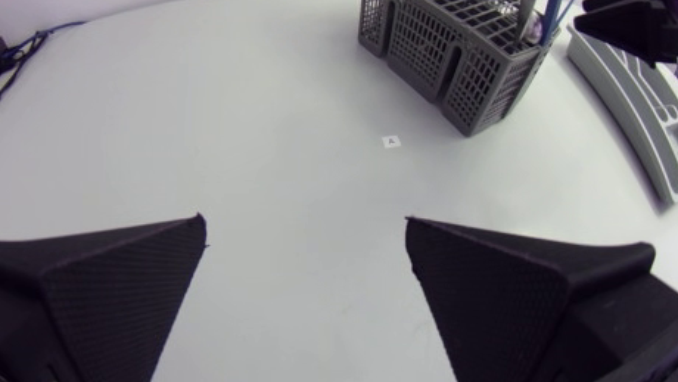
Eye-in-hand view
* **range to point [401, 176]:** 329 millimeters
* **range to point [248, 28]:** 434 millimeters
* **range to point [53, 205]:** 271 millimeters
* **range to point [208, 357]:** 231 millimeters
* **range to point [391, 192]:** 320 millimeters
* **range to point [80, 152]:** 308 millimeters
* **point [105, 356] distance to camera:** 51 millimeters
